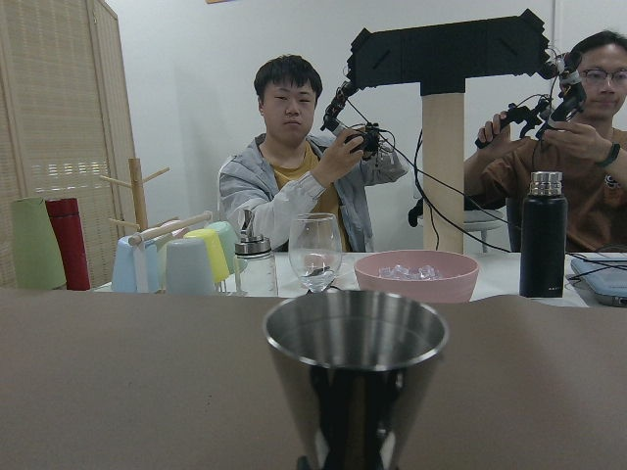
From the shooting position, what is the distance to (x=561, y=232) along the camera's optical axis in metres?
0.767

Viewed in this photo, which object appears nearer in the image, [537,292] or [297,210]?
[537,292]

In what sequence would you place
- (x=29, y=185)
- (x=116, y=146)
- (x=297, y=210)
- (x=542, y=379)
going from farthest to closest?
1. (x=116, y=146)
2. (x=29, y=185)
3. (x=297, y=210)
4. (x=542, y=379)

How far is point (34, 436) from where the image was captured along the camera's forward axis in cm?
31.2

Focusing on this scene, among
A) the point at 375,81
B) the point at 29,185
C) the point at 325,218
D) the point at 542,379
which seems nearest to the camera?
the point at 542,379

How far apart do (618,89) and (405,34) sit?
756 millimetres

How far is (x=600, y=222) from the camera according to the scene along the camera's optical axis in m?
1.370

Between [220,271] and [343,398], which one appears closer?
[343,398]

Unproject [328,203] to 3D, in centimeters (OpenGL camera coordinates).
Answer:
(4.3, 10.0, -132.4)

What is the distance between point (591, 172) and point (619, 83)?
26.7 centimetres

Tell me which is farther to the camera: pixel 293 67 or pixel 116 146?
pixel 116 146

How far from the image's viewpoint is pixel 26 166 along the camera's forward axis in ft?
4.669

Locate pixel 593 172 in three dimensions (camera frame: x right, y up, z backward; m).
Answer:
(0.836, 0.194, -1.360)

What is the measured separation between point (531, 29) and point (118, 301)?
95.6cm

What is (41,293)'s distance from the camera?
2.145 ft

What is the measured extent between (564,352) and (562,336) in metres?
0.037

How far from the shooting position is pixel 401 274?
0.746 metres

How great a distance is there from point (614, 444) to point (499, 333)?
0.167m

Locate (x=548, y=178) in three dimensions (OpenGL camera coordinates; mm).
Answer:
(390, 98, -759)

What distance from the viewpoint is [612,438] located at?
27.8cm

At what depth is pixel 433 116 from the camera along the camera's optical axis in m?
1.041

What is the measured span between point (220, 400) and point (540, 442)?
0.220 m

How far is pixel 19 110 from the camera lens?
4.592 ft
